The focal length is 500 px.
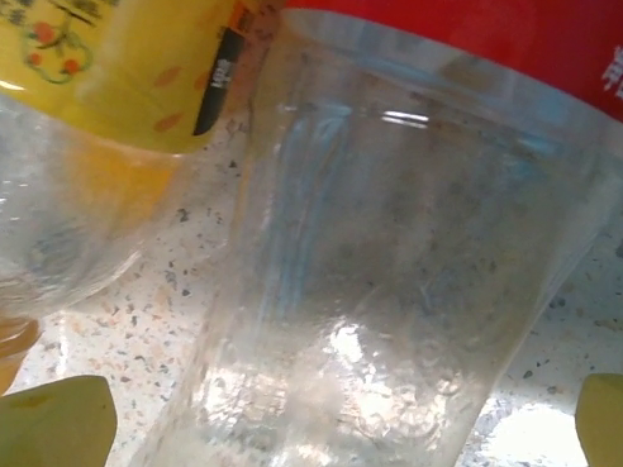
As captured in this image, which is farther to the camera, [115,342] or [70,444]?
[115,342]

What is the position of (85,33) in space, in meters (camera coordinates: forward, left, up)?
(0.075, 0.034, 0.030)

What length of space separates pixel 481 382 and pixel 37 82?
0.105 meters

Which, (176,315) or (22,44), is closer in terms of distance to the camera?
(22,44)

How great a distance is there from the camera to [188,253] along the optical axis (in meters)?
0.136

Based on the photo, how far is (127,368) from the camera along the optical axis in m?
0.147

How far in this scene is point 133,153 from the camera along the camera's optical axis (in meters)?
0.093

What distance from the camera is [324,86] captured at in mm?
67

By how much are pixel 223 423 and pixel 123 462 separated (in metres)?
0.046

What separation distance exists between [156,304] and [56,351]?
0.039m

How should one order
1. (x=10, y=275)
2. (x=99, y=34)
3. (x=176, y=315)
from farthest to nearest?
(x=176, y=315)
(x=10, y=275)
(x=99, y=34)

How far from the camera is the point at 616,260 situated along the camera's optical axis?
106 millimetres

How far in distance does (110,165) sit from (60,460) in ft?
0.163

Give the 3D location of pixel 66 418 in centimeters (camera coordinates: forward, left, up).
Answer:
(8.1, 3.9, -2.9)

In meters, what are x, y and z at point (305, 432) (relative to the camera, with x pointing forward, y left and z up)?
(0.117, 0.001, -0.046)

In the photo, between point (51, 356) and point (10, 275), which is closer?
point (10, 275)

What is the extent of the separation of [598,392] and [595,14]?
0.066 m

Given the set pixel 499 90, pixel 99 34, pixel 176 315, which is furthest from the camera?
pixel 176 315

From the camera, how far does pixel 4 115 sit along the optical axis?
8.1 cm

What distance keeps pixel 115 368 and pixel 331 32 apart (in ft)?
0.407

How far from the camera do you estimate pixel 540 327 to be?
0.113 metres

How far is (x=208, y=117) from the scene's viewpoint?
98mm

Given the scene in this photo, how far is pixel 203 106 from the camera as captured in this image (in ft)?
0.311
